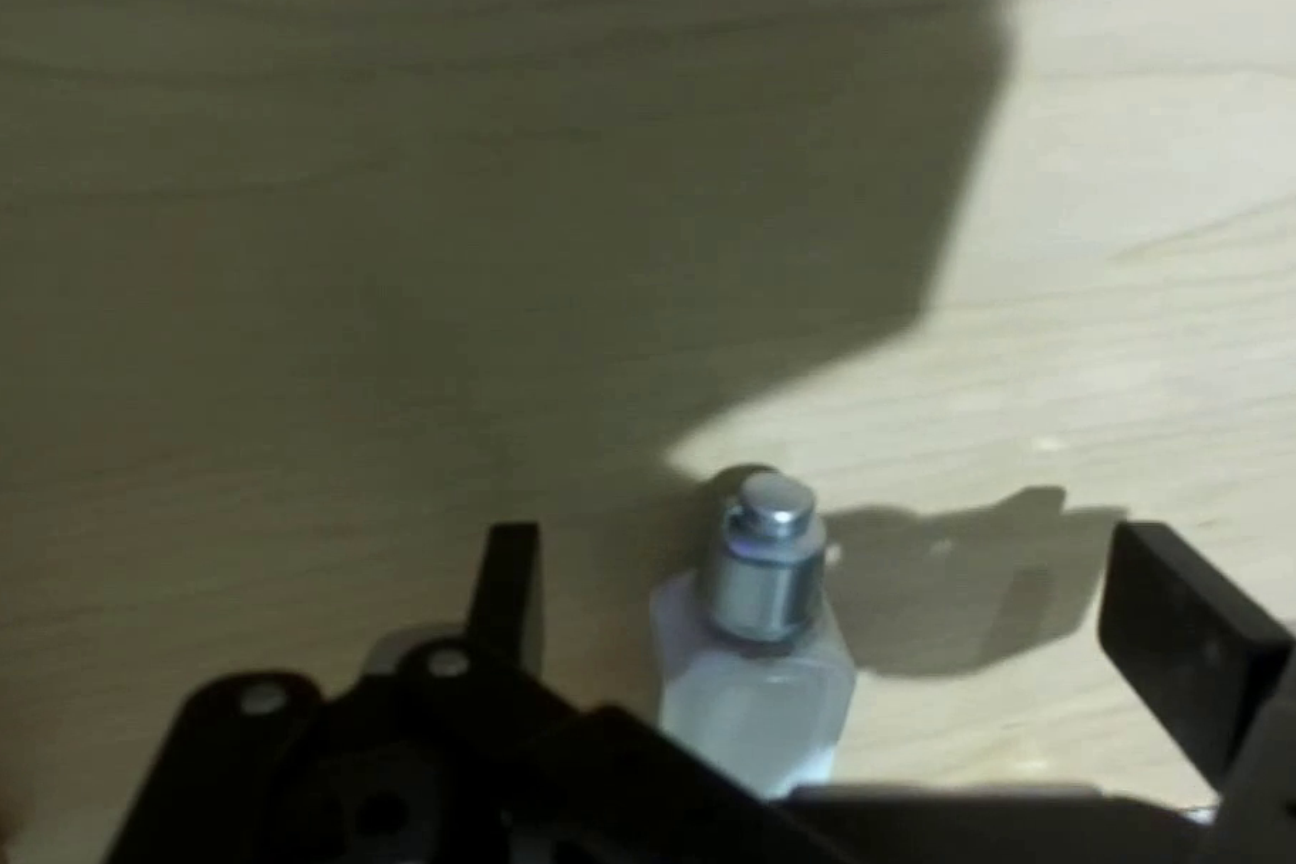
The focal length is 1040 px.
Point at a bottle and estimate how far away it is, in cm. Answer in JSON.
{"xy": [762, 655], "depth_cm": 15.7}
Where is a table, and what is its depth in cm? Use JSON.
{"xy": [1252, 300], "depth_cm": 15.8}
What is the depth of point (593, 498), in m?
0.16
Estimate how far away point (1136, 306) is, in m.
0.15
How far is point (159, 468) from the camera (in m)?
0.15
